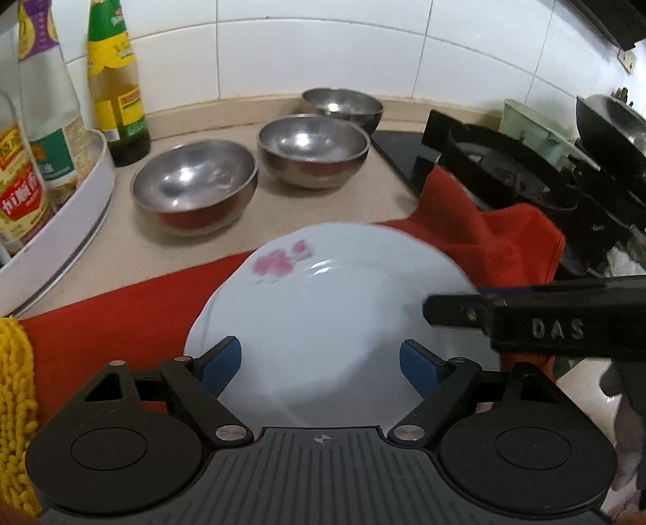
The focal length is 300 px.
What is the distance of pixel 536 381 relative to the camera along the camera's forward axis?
0.07 metres

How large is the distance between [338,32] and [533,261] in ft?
1.30

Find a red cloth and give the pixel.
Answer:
[483,235]

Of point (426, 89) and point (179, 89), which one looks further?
point (426, 89)

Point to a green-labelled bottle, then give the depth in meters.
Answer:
(116,84), 0.240 meters

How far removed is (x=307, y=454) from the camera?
2.09 inches

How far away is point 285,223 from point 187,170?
0.366 feet

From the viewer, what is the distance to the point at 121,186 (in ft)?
0.97

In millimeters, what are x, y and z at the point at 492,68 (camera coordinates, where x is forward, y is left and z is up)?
(421, -338, 407)

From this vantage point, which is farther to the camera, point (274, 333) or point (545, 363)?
point (545, 363)

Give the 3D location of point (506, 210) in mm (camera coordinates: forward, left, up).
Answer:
(238, -172, 59)

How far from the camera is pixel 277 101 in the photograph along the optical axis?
39.4cm

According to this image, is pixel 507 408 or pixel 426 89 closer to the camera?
pixel 507 408

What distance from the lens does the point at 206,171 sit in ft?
0.87

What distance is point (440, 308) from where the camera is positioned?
0.492ft

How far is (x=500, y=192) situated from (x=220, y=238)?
0.28 m

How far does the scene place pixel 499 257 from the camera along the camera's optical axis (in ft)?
0.73

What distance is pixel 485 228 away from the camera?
0.752 feet

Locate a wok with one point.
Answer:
[609,121]

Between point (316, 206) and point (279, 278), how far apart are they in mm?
154
